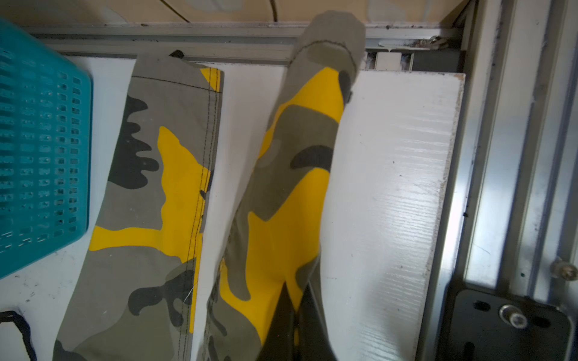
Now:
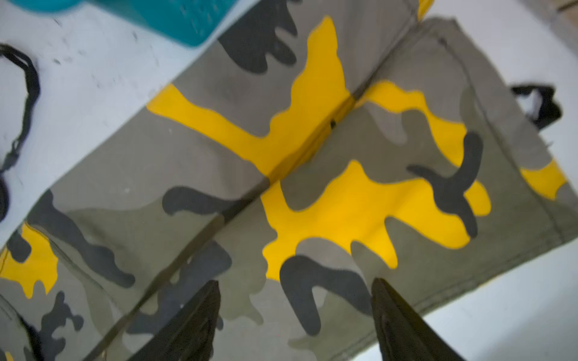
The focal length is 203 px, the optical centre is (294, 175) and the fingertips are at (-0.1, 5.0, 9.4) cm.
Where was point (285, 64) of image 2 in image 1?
[155, 170]
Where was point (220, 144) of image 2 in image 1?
[143, 246]
